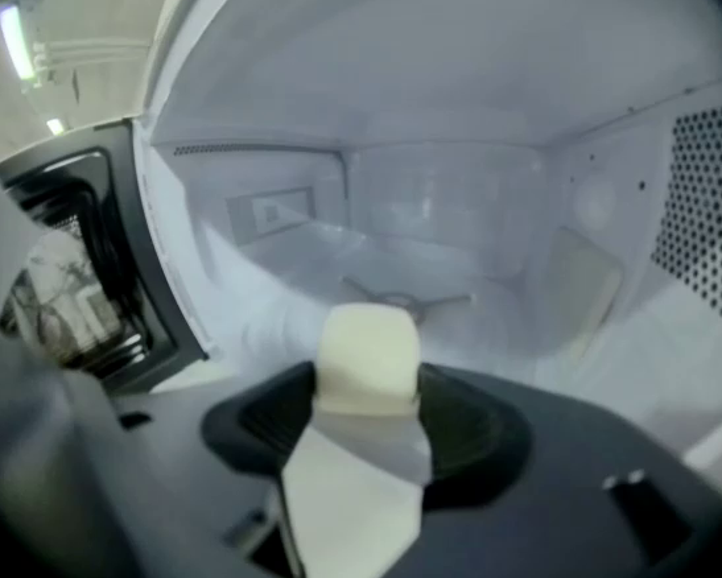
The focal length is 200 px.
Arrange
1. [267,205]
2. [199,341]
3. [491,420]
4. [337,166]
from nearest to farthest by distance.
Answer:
[491,420] → [199,341] → [267,205] → [337,166]

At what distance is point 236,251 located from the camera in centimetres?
19.7

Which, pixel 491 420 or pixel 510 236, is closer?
pixel 491 420

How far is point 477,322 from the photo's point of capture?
191mm

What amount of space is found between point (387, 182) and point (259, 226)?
20.0cm

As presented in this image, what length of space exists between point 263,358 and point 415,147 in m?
0.319

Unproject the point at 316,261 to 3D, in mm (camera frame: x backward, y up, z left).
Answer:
(-292, 40, 68)

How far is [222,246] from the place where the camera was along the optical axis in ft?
0.588

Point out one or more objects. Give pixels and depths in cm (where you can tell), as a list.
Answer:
- dark door window (69, 264)
- turntable hub (405, 293): 23.5 cm

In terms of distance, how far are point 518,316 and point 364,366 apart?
19.6 cm

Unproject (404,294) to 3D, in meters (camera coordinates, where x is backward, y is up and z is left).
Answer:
(-0.234, -0.007, -0.052)

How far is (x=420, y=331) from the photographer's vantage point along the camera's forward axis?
0.621 ft

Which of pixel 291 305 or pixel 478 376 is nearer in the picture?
pixel 478 376

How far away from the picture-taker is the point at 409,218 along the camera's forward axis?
29.4 cm

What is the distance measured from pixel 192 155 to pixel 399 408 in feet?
0.753

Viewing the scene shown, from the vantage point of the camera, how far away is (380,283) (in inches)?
9.97

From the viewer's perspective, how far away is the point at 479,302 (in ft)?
0.704

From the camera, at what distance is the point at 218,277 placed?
176mm
